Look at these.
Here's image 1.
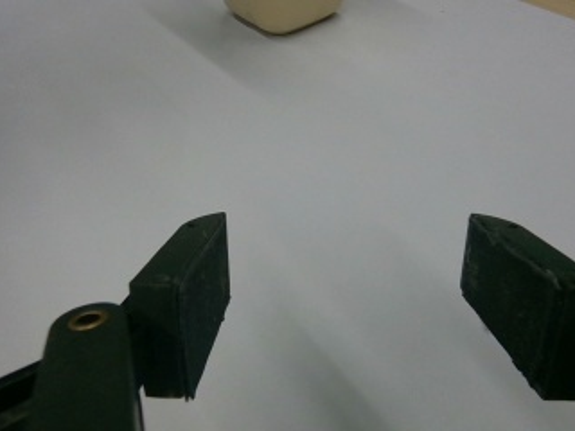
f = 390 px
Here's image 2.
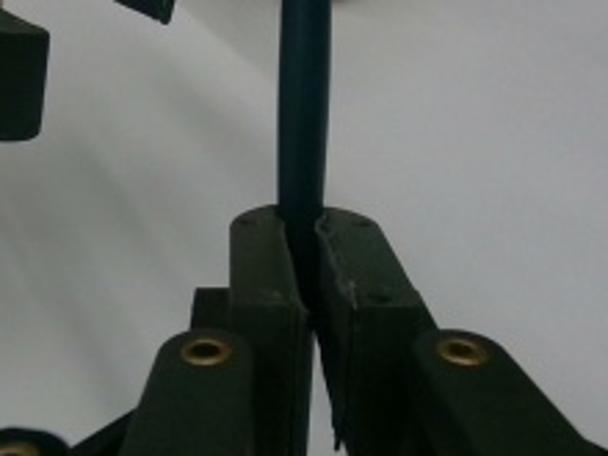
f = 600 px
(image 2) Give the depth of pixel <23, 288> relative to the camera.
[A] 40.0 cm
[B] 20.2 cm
[B] 20.2 cm
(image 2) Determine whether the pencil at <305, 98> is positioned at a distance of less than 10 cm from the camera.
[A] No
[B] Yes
[B] Yes
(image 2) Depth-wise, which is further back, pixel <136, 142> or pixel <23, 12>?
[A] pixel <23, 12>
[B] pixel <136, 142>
[A] pixel <23, 12>
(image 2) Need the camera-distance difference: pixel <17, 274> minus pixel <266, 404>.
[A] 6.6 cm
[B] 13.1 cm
[B] 13.1 cm
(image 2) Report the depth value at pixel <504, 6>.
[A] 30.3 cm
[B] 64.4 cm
[A] 30.3 cm
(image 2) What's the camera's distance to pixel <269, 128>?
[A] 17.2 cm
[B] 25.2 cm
[B] 25.2 cm
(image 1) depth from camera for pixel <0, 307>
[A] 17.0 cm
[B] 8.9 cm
[A] 17.0 cm
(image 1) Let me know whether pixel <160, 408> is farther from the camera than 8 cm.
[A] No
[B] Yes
[B] Yes
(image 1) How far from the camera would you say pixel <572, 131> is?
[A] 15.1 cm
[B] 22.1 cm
[B] 22.1 cm
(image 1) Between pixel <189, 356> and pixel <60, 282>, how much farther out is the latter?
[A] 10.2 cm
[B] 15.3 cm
[A] 10.2 cm
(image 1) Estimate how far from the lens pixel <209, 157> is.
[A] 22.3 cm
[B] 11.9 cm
[A] 22.3 cm
